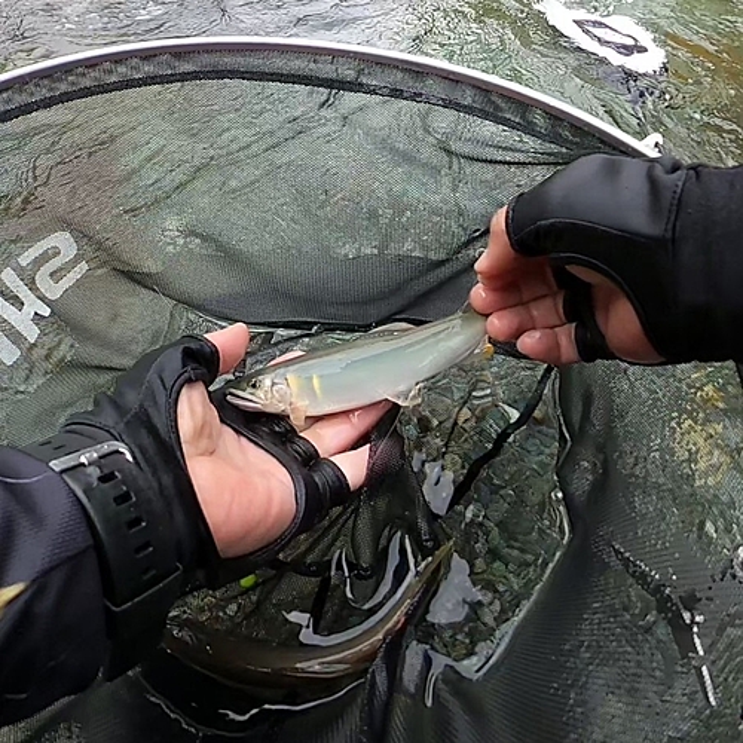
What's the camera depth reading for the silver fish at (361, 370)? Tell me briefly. I'd estimate 0.715 meters.
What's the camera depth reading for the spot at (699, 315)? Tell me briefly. I'd estimate 0.583 meters.
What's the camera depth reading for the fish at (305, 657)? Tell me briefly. I'd estimate 0.675 meters.
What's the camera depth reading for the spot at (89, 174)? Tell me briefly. I'd estimate 0.844 meters.
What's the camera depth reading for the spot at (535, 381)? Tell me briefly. I'd estimate 0.786 meters.
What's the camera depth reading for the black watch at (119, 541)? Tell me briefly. I'd estimate 0.539 meters.
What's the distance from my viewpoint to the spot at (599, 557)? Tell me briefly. Somewhere near 0.654 meters.
